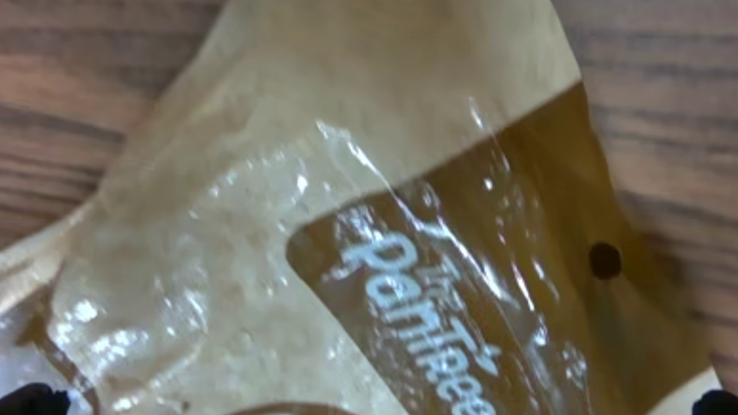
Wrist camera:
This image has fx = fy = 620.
Operator: Tell me the distance from the viewpoint to the bag seen at (418, 292).
Robot: 0.12 m.
Operator: is pixel (647, 297) closer than 0.05 m to the camera
Robot: No.
Operator: 0.27 m — is pixel (65, 187) closer than that to the camera?
Robot: Yes.
